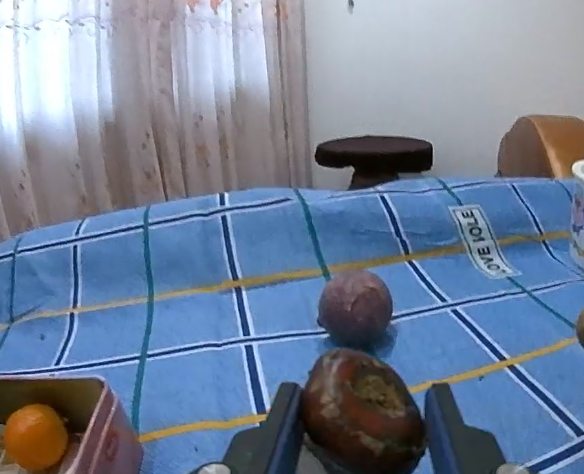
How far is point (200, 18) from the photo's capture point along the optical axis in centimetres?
156.8

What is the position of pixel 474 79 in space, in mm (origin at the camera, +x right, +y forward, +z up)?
(1018, 2177, 958)

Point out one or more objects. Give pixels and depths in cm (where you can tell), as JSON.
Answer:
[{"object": "open metal tin", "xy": [91, 400]}, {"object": "dark red-brown fruit", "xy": [363, 426], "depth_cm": 9.7}, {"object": "purple passion fruit", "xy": [355, 307], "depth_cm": 25.5}]

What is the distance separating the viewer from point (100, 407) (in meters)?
0.169

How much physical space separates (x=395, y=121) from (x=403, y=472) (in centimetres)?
251.9

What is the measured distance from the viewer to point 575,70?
1.913 m

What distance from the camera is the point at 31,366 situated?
11.07 inches

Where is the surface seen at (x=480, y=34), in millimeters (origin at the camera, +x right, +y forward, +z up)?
(1026, 2067, 1223)

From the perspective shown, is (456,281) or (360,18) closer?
(456,281)

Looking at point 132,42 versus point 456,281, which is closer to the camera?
point 456,281

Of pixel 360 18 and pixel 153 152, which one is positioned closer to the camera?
pixel 153 152

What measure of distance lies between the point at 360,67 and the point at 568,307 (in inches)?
93.45

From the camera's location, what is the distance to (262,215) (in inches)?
15.46

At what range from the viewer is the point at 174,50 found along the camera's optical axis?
1442mm

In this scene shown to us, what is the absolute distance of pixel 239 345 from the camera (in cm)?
28.4

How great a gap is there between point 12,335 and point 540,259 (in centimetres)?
51.5

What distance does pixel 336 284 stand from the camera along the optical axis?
0.878ft

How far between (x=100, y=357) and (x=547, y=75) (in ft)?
8.403
